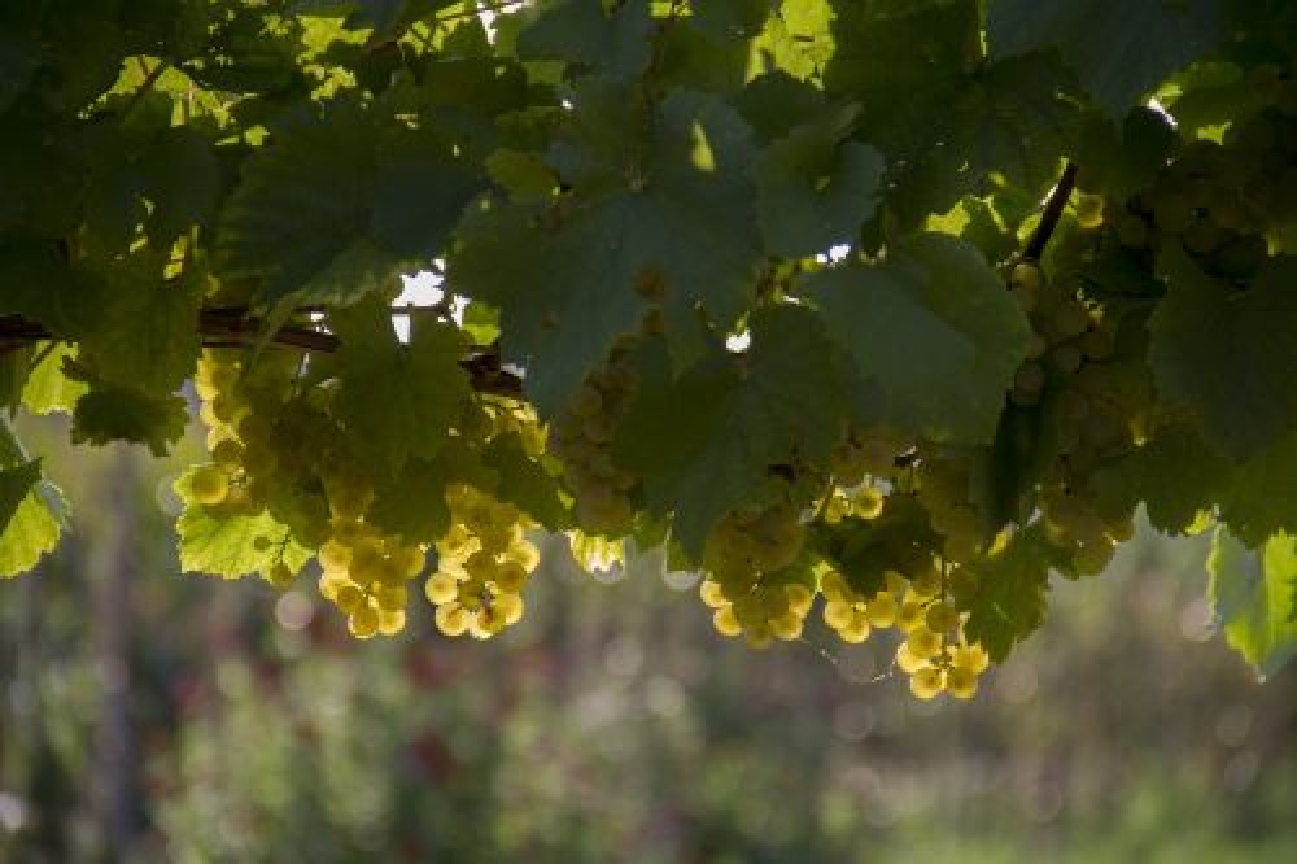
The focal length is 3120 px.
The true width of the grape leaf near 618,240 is 12 centimetres.
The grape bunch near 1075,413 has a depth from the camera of 129 centimetres.
